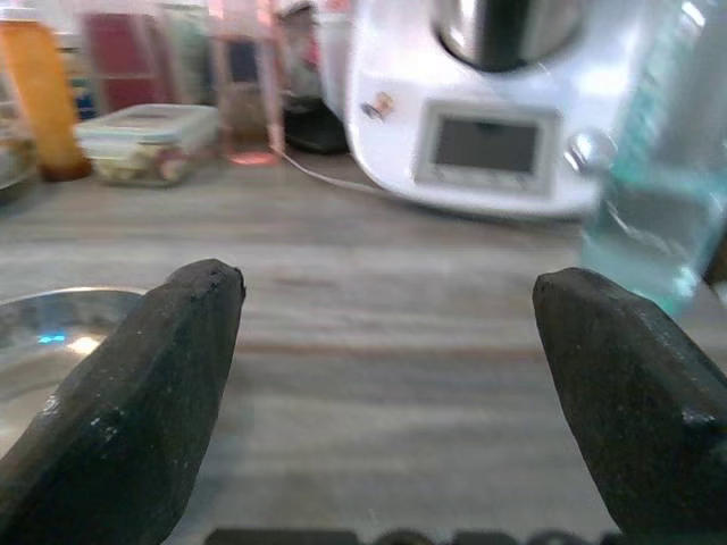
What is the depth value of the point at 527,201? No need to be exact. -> 39 centimeters
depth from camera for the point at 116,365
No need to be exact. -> 6 centimeters
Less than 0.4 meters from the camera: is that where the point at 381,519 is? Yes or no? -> yes
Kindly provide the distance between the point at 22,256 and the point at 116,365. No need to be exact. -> 37 centimeters
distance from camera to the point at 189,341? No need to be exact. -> 7 centimeters
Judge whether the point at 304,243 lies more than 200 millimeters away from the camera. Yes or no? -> yes
